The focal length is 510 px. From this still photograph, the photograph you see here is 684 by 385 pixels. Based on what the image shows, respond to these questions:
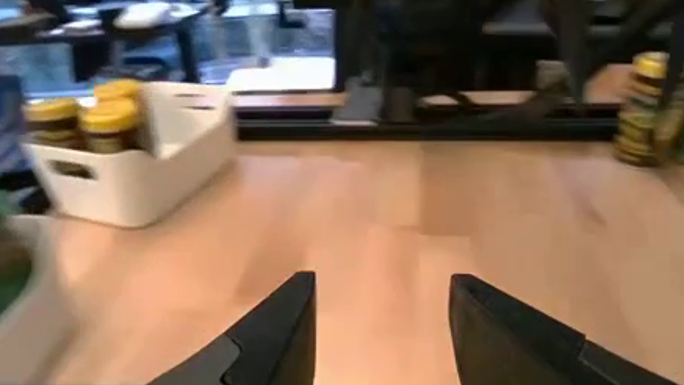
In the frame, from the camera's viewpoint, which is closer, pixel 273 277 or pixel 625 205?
pixel 273 277

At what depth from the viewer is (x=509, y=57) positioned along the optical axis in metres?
0.87

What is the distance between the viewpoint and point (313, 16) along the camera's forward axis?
1008 mm

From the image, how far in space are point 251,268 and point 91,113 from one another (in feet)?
0.66

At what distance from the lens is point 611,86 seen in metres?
0.70

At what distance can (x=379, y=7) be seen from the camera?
58.2cm

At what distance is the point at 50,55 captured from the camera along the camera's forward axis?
3.07m

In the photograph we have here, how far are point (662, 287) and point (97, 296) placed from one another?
0.43 m

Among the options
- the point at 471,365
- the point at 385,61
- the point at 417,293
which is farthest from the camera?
the point at 385,61

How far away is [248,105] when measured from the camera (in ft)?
2.31

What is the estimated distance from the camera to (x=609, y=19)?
77.0 centimetres

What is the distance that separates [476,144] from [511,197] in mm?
124

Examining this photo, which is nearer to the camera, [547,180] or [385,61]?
[547,180]

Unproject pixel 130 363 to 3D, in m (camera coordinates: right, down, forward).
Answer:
(-0.142, 0.115, 0.330)

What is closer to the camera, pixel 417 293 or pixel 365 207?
pixel 417 293

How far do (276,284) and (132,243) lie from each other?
0.505 feet

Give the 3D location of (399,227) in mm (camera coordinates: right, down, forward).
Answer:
(51, 32, 455)

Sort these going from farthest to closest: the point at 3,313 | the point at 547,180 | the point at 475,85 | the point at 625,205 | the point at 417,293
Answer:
the point at 475,85 → the point at 547,180 → the point at 625,205 → the point at 417,293 → the point at 3,313

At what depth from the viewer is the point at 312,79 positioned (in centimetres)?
332.4

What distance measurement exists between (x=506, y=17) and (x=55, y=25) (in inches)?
68.09

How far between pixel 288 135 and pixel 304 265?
0.26 metres

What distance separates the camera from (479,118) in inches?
23.99

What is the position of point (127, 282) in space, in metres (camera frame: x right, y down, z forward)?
(-0.176, 0.074, 0.406)
